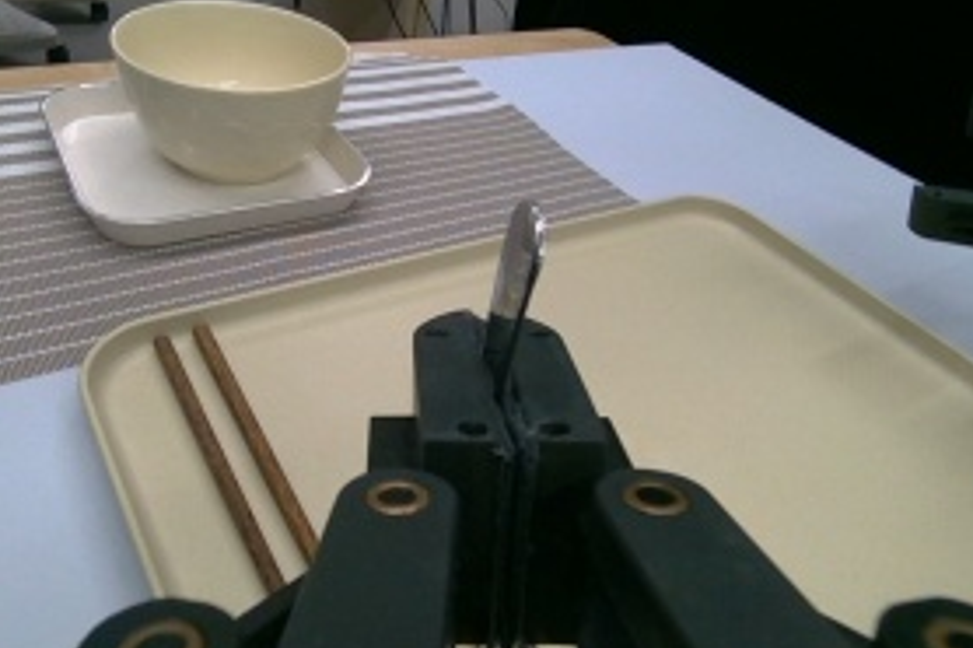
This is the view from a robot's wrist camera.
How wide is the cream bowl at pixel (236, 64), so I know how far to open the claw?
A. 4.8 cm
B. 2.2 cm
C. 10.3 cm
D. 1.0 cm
C. 10.3 cm

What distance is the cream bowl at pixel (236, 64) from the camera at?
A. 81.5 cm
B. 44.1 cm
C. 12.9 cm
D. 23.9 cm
B. 44.1 cm

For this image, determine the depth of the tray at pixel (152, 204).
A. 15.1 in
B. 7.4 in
A. 15.1 in

